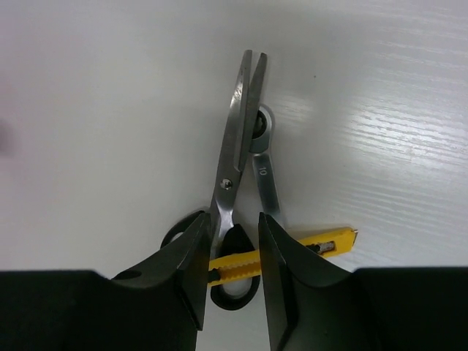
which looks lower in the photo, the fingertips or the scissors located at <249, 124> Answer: The fingertips.
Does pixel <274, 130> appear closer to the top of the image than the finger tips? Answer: Yes.
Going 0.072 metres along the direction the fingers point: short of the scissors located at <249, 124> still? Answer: No.
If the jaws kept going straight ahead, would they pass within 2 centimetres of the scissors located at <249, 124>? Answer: No.
